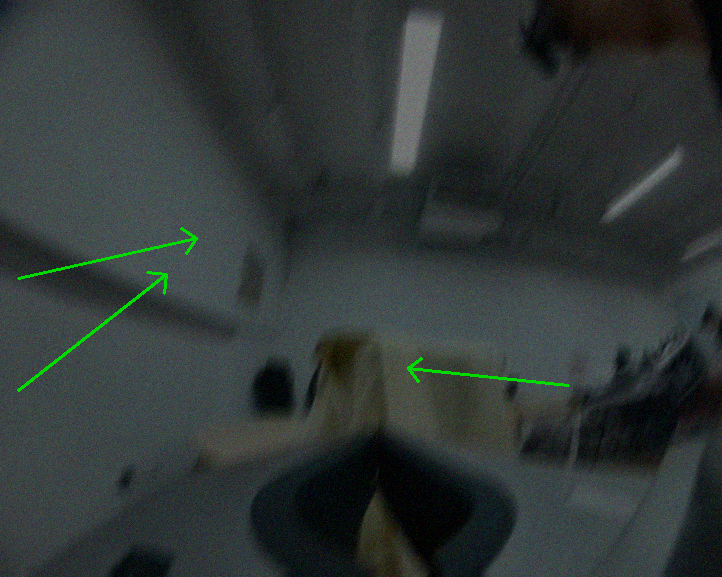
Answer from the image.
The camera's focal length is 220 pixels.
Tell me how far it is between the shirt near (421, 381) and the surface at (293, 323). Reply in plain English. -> roughly 8.9 ft
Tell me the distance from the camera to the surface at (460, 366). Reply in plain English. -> Its depth is about 0.8 ft.
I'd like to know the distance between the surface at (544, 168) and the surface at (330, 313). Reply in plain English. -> It's about 11.8 ft.
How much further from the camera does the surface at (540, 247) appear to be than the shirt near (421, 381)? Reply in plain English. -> The surface at (540, 247) sits 9.0 ft further back.
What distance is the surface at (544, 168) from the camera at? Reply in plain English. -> Roughly 7.5 ft.
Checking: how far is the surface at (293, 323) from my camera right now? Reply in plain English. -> It's roughly 9.0 ft from the lens.
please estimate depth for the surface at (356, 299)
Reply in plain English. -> It's about 9.2 ft away.
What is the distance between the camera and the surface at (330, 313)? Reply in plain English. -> Close to 9.1 ft.
